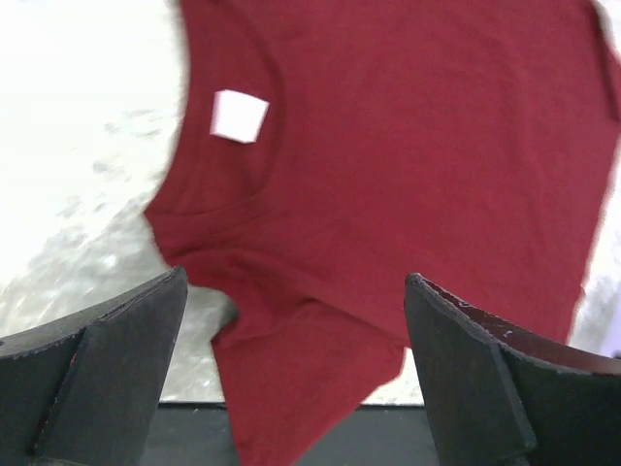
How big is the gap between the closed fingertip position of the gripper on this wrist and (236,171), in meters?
0.161

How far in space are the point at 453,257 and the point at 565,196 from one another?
0.221m

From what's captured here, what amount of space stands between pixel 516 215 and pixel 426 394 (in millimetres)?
413

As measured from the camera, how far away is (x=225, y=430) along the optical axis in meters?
0.325

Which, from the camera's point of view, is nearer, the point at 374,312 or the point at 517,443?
the point at 517,443

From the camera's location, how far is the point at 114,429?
0.096 meters

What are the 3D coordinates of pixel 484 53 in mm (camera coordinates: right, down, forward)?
(181, -187, 387)

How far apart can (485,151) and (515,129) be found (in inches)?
2.25

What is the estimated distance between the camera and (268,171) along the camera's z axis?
298 millimetres

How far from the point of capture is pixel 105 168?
0.248m

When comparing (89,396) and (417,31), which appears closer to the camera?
(89,396)

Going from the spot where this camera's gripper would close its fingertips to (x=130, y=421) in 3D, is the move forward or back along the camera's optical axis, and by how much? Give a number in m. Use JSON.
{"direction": "back", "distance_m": 0.045}

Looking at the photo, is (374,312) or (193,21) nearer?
(193,21)

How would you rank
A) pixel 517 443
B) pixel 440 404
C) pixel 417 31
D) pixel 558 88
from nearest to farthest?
pixel 517 443 < pixel 440 404 < pixel 417 31 < pixel 558 88

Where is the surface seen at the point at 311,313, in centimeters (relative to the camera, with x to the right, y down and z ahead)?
(0.3, 6.9, 34.0)

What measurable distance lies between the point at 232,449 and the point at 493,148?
15.93 inches

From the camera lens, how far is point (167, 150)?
0.867 feet

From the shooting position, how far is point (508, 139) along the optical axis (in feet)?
1.414

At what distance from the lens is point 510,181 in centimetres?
44.7

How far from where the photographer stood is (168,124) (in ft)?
0.858

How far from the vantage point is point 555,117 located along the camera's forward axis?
46.9 cm

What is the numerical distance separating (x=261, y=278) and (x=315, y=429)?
0.547 ft

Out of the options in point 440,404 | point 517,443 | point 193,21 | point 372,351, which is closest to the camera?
point 517,443

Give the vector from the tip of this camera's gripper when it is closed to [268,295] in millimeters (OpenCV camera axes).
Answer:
(-28, 33, 170)

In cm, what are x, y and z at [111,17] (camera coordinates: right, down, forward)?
(-12.4, -13.6, 23.4)

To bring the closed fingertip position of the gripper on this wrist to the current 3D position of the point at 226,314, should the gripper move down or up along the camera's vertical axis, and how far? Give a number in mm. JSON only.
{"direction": "down", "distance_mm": 46}

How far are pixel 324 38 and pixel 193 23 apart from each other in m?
0.100
